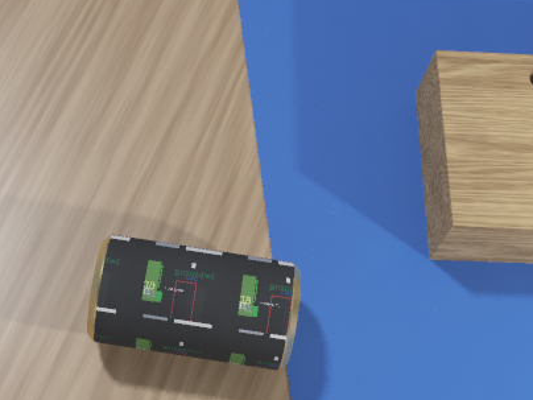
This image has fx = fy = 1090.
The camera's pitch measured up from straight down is 25°.
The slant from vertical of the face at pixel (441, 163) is 2°.
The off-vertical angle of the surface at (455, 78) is 90°.
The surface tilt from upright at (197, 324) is 49°.
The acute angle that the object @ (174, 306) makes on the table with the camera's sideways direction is 7°.
